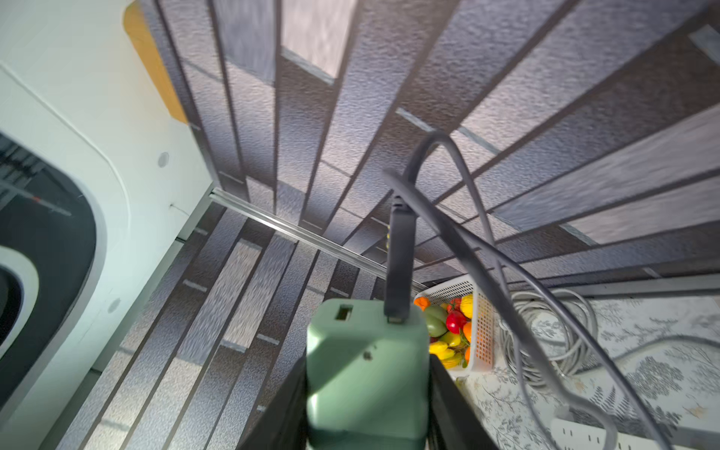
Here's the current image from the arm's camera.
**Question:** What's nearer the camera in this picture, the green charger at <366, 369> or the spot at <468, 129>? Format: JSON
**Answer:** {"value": "green charger at <366, 369>"}

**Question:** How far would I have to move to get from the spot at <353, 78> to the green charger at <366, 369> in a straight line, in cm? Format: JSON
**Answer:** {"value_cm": 36.2}

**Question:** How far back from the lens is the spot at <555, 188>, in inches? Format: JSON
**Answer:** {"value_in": 15.3}

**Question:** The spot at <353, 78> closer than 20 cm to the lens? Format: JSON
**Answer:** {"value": false}

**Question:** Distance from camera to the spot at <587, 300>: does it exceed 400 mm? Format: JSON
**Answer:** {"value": true}

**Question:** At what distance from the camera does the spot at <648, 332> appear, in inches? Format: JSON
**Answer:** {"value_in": 16.9}

